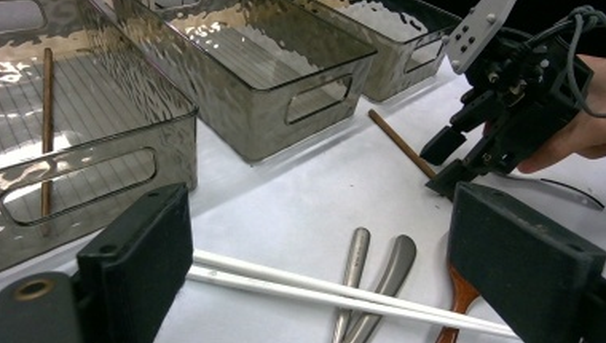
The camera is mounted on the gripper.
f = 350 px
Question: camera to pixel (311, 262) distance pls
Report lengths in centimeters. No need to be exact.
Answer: Estimated at 25 centimeters.

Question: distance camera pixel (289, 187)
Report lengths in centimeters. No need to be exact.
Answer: Maybe 30 centimeters.

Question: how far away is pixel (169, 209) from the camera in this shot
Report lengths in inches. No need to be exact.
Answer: Maybe 3 inches.

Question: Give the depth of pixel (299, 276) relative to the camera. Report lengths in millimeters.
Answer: 232 millimeters.

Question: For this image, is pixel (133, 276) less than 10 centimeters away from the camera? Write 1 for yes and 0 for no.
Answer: 1

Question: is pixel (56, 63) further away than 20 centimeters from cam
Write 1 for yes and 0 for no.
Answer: 1

